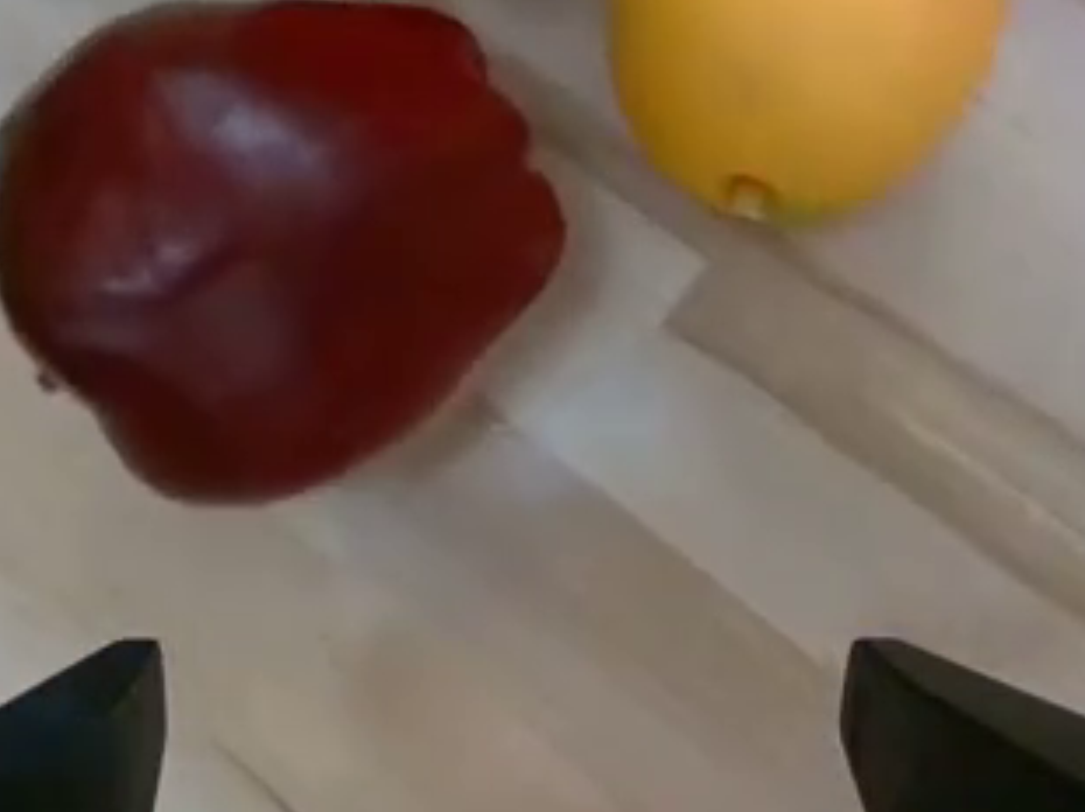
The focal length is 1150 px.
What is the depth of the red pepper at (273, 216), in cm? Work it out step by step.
Real size ≈ 7.8 cm
Opposite edges: (45, 369), (485, 76)
Size in the image = √((485 - 45)² + (369 - 76)²) = 529 px
Distance from the camera = focal length × real size / size in the image = 1150 × 7.8 / 529 = 17.0 cm
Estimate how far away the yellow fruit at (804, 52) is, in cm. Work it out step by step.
Real size ≈ 5.1 cm
Opposite edges: (614, 52), (992, 52)
Size in the image = 992 - 614 = 378 px
Distance from the camera = focal length × real size / size in the image = 1150 × 5.1 / 378 = 15.5 cm
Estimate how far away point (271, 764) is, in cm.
22.9
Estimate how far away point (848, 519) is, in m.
0.199
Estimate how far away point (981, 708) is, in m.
0.089
